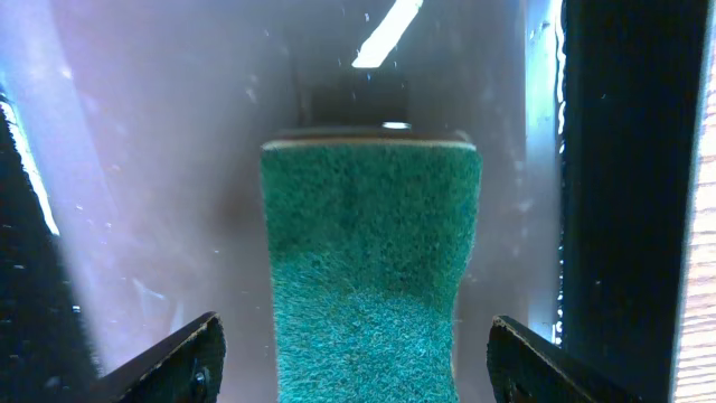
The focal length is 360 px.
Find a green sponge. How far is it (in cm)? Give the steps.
Position in the image: (371, 200)
Endpoints: (272, 271), (463, 271)
Apparent size = 463 - 272 = 191 px
Real size ~ 5.2 cm
Distance from the camera = focal length * real size / apparent size = 360 * 5.2 / 191 = 9.8 cm
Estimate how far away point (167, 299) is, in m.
0.130
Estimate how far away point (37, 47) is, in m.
0.109
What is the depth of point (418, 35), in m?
0.109
